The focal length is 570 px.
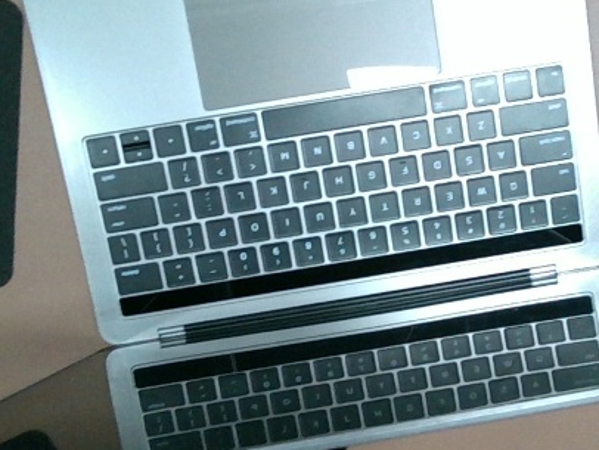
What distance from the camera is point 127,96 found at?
1.079ft

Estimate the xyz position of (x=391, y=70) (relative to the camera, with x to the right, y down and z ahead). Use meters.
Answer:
(0.052, -0.086, 0.319)

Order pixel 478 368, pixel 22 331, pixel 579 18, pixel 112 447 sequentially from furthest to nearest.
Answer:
1. pixel 22 331
2. pixel 579 18
3. pixel 478 368
4. pixel 112 447

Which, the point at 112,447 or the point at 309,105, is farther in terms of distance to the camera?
the point at 309,105

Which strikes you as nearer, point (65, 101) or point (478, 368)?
point (478, 368)

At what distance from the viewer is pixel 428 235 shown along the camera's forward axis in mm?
326

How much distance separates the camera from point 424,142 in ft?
1.05

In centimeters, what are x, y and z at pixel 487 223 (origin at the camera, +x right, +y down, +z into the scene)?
(11.0, -0.1, 32.4)

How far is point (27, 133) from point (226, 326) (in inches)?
6.17

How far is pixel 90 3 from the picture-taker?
325mm

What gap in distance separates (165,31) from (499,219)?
0.21m

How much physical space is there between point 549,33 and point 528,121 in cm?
5.0

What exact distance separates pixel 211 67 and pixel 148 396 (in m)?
0.18

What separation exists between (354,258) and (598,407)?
0.589ft

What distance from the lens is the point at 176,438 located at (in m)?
0.18

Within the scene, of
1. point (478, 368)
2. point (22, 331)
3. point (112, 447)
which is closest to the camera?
point (112, 447)

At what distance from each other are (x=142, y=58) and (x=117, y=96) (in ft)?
0.08

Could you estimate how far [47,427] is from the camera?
200 mm

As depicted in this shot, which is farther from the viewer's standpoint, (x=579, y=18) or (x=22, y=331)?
(x=22, y=331)

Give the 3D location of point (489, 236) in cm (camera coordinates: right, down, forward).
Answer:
(11.1, 0.7, 32.5)

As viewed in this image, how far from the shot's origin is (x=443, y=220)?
12.77 inches

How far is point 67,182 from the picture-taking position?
1.100ft

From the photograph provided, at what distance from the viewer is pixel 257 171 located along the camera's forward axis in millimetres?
328
